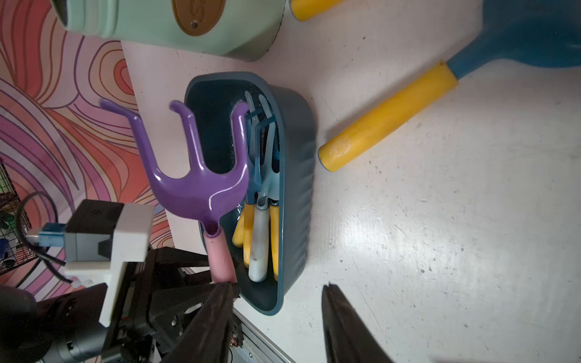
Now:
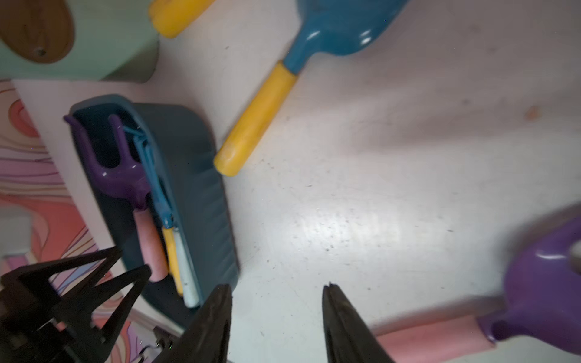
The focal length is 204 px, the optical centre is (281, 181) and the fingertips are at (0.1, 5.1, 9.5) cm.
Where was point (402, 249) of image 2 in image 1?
[532, 299]
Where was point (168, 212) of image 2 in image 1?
[255, 189]
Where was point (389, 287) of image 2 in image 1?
[498, 334]
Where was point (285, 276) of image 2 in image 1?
[357, 282]
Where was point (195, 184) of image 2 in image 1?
[297, 171]
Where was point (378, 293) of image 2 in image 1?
[478, 334]
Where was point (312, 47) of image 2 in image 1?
[495, 53]
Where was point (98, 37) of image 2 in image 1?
[238, 14]
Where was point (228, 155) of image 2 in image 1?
[340, 150]
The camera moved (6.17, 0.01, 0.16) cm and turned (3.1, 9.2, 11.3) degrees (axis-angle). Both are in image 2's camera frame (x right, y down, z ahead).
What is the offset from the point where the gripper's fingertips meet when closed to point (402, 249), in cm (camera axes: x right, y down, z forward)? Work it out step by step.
Match in image 1: (532, 299)
Lens distortion: small
Corrected for the turn = (532, 299) rotated by (-3.1, -9.2, -11.3) degrees = (483, 251)
Disparity in x = 483 - 402 = 81 px
Pixels from centre = 483 - 281 = 202 px
Depth = (focal length * move right - pixels from centre * move ahead) / disparity = (204 * 6.17 - 202 * 0.16) / 81 = (1258.68 - 32.32) / 81 = 1226.36 / 81 = 15.1 cm
Right of the camera: about 8.9 cm
Down from the camera: about 4.8 cm
From the fingertips = (right, down, depth) - fingertips = (8.9, 4.8, 15.1) - (0.1, 5.1, 9.5) = (8.8, -0.3, 5.6) cm
Between the fingers? no
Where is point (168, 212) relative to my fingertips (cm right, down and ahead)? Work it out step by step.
Match in image 1: (255, 189)
Lens distortion: small
Corrected for the turn = (255, 189) rotated by (-3.1, -9.2, -11.3) degrees = (224, 209)
Disparity in x = 224 - 168 = 56 px
Pixels from centre = 224 - 281 = -57 px
Depth = (focal length * move right - pixels from centre * move ahead) / disparity = (204 * 6.17 - (-57) * 0.16) / 56 = (1258.68 - (-9.12)) / 56 = 1267.8 / 56 = 22.6 cm
Right of the camera: about -12.5 cm
Down from the camera: about 3.2 cm
From the fingertips = (right, down, depth) - fingertips = (-12.5, 3.2, 22.6) - (0.1, 5.1, 9.5) = (-12.6, -1.9, 13.1) cm
Between the fingers? no
